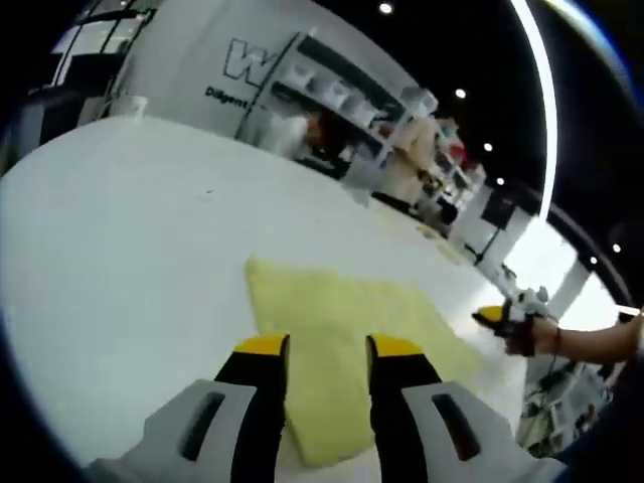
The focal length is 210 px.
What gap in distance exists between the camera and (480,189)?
4.221 m

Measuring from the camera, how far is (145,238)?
16.8cm

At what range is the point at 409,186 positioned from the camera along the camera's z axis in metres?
1.394

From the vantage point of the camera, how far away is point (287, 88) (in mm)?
1700

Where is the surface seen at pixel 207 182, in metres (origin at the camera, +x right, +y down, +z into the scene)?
(-0.225, -0.111, 0.348)

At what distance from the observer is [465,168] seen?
3.975 metres

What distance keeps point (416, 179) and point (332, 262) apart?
1290mm

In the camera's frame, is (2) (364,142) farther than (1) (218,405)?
Yes

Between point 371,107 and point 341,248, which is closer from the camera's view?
point 341,248

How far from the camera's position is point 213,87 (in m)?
1.629

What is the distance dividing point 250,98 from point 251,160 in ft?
6.438

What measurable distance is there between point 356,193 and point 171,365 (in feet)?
3.168

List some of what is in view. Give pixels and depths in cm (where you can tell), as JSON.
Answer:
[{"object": "pale yellow garment", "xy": [347, 312], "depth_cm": 25.3}, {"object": "white table", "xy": [131, 221]}]

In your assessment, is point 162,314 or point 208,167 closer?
point 162,314

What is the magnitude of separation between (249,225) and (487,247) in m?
2.289

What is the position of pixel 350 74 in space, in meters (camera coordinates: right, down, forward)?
(0.266, -1.907, 1.896)

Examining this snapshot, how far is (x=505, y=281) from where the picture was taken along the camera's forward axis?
2.515 metres

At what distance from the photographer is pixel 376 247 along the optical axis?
1.748 feet
